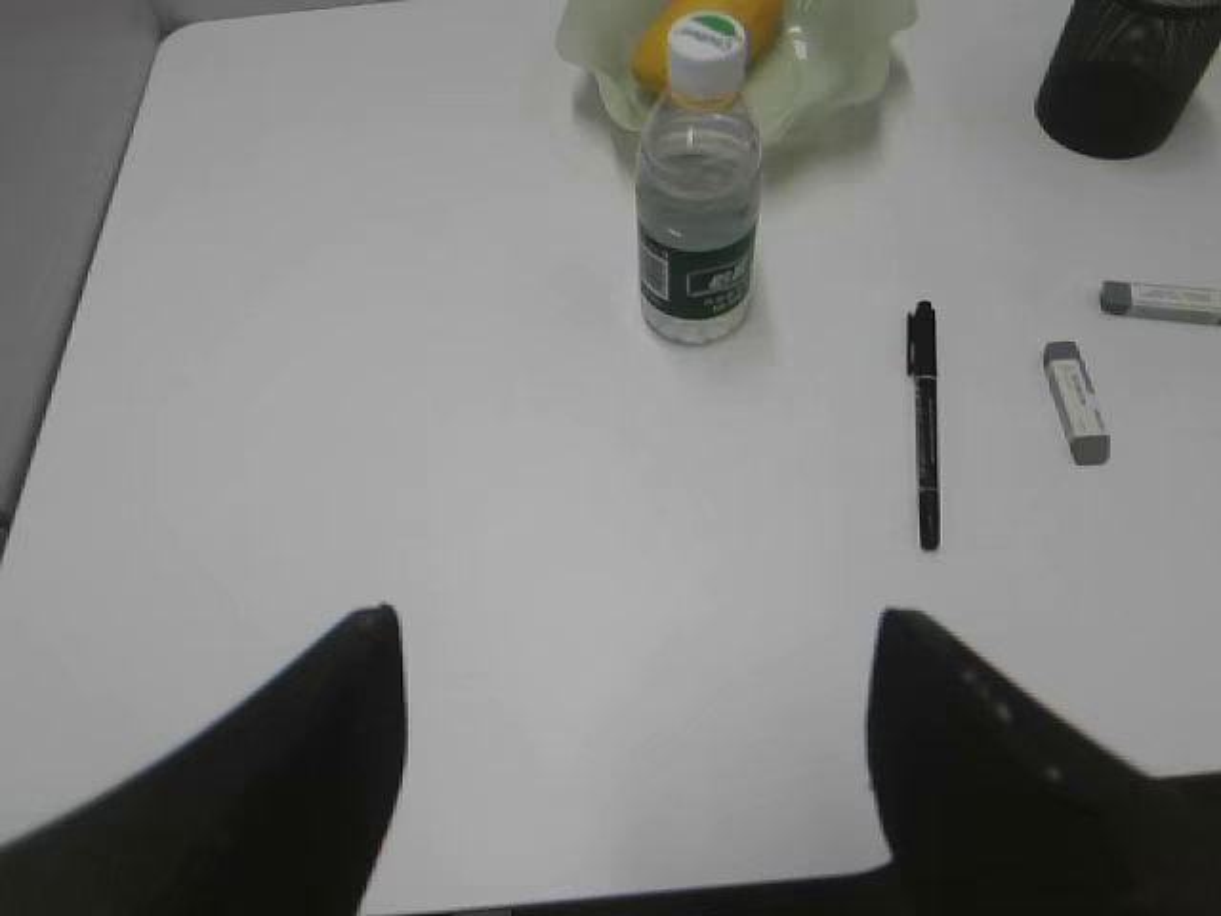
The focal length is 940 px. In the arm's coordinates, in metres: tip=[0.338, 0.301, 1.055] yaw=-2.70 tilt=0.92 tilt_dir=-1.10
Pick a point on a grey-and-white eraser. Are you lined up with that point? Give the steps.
Grey-and-white eraser: at (1071, 382)
Going straight down, the gripper lands at: (651, 907)
Offset right in the image ≈ 0.210 m
Offset up in the image ≈ 0.231 m
Image right, in the arm's axes = (cos(yaw), sin(yaw)) = (cos(-2.70), sin(-2.70)) = (-0.904, -0.427)
Image up, in the arm's axes = (-sin(yaw), cos(yaw)) = (0.427, -0.904)
Move = offset right * image right + offset up * image up = 0.210 * (-0.904, -0.427) + 0.231 * (0.427, -0.904) = (-0.091, -0.298) m
Target = tip + move = (0.338, 0.301) + (-0.091, -0.298) = (0.247, 0.003) m
Length of the move = sqrt((-0.091)^2 + (-0.298)^2) = 0.312 m
Lined up (within 0.02 m)? 0.312 >= 0.02, so no
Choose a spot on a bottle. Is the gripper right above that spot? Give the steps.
Bottle: at (701, 153)
Going straight down, the gripper lands at: (651, 907)
Offset right in the image ≈ 0.026 m
Offset up in the image ≈ 0.281 m
Image right, in the arm's axes = (cos(yaw), sin(yaw)) = (cos(-2.70), sin(-2.70)) = (-0.904, -0.427)
Image up, in the arm's axes = (-sin(yaw), cos(yaw)) = (0.427, -0.904)
Move = offset right * image right + offset up * image up = 0.026 * (-0.904, -0.427) + 0.281 * (0.427, -0.904) = (0.096, -0.265) m
Target = tip + move = (0.338, 0.301) + (0.096, -0.265) = (0.434, 0.036) m
Length of the move = sqrt(0.096^2 + (-0.265)^2) = 0.282 m
Lined up (within 0.02 m)? 0.282 >= 0.02, so no
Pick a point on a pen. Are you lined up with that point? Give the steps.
Pen: at (922, 323)
Going straight down, the gripper lands at: (651, 907)
Offset right in the image ≈ 0.146 m
Offset up in the image ≈ 0.271 m
Image right, in the arm's axes = (cos(yaw), sin(yaw)) = (cos(-2.70), sin(-2.70)) = (-0.904, -0.427)
Image up, in the arm's axes = (-sin(yaw), cos(yaw)) = (0.427, -0.904)
Move = offset right * image right + offset up * image up = 0.146 * (-0.904, -0.427) + 0.271 * (0.427, -0.904) = (-0.016, -0.307) m
Target = tip + move = (0.338, 0.301) + (-0.016, -0.307) = (0.322, -0.006) m
Length of the move = sqrt((-0.016)^2 + (-0.307)^2) = 0.307 m
Lined up (within 0.02 m)? 0.307 >= 0.02, so no
